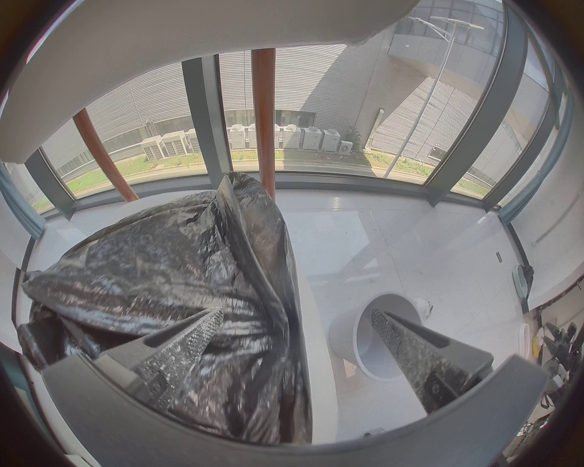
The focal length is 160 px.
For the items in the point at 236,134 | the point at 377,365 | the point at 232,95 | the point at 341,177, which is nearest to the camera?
the point at 377,365

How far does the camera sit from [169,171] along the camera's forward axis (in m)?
0.690

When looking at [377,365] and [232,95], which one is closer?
[377,365]

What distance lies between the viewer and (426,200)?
42.35 inches

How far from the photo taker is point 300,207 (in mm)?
817

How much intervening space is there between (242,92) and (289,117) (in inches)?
8.59

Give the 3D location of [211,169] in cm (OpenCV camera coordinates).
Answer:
(-32.5, -26.2, 57.6)

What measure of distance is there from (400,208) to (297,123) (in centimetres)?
85.9

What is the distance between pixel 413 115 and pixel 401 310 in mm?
900

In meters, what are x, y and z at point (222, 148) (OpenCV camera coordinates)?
(-0.282, -0.351, 0.569)

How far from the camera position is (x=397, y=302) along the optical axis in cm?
34.5

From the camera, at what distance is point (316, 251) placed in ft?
2.255

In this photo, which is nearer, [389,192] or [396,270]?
[396,270]

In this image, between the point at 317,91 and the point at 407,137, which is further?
the point at 407,137

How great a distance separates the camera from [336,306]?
566 millimetres

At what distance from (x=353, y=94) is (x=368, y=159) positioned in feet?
1.267

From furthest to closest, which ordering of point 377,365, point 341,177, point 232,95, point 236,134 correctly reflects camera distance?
point 341,177 → point 236,134 → point 232,95 → point 377,365

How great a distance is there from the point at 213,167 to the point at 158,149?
13.64 inches

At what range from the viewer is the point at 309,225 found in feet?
2.500

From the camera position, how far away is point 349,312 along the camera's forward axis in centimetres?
55.9

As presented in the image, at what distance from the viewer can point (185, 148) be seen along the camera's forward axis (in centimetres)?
59.5

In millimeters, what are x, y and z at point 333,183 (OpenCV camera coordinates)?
(239, -291, 868)

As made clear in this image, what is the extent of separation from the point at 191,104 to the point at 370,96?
69.6 cm
